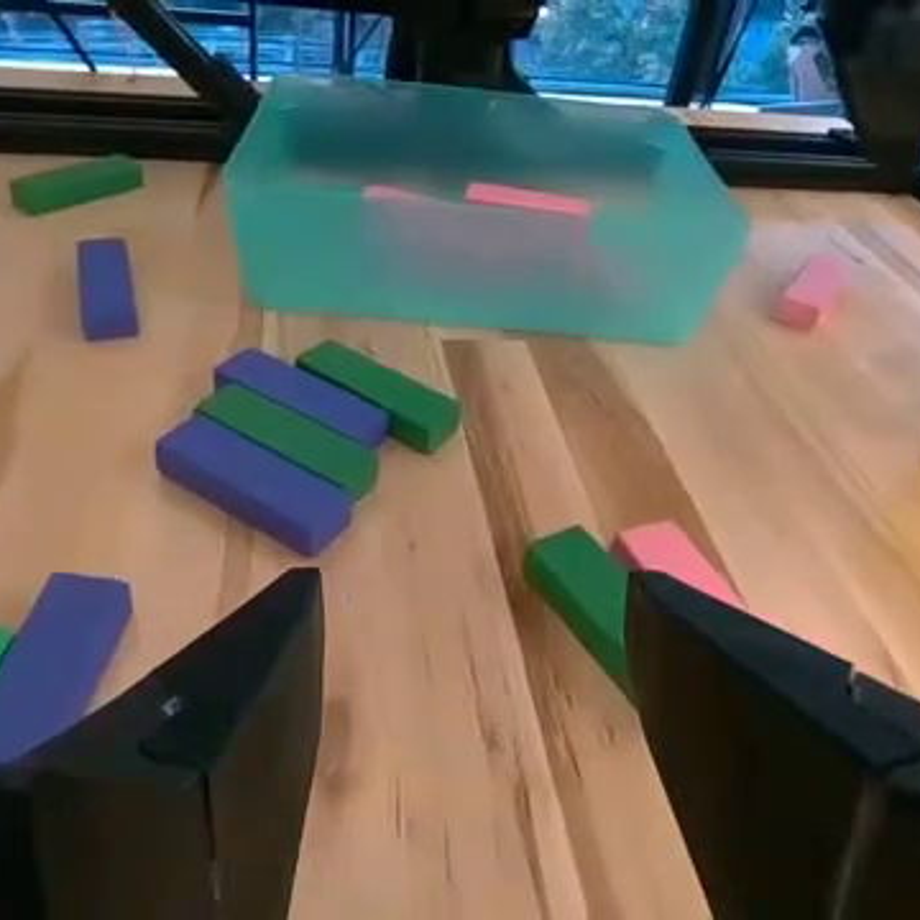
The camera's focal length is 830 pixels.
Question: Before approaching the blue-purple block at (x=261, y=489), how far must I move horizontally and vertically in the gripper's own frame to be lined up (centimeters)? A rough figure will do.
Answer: 7 cm left, 6 cm down

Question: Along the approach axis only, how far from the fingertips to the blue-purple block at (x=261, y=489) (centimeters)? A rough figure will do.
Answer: 18 cm

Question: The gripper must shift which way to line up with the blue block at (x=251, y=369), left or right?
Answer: left

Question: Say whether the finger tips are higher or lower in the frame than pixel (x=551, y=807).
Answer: higher

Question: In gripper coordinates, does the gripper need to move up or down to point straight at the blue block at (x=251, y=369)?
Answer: down

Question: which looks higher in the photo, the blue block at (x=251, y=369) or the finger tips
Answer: the blue block at (x=251, y=369)

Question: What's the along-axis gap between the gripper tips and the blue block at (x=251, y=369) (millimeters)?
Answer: 248 mm

